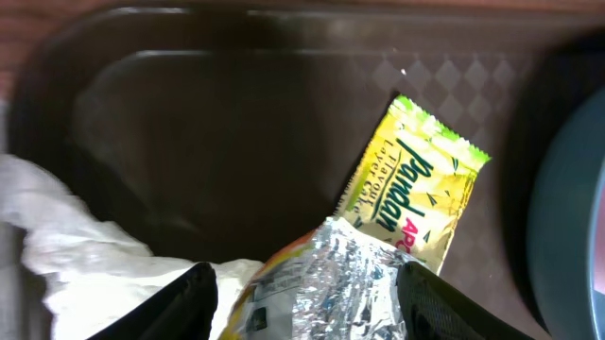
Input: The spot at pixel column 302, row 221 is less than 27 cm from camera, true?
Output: yep
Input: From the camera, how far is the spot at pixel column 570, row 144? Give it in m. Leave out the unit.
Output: 0.14
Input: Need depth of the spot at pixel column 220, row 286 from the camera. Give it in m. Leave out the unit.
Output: 0.12
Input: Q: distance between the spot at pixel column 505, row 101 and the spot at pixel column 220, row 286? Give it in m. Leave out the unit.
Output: 0.17
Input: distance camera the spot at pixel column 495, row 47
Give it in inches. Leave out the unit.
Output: 7
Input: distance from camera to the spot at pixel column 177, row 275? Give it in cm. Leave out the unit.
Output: 12
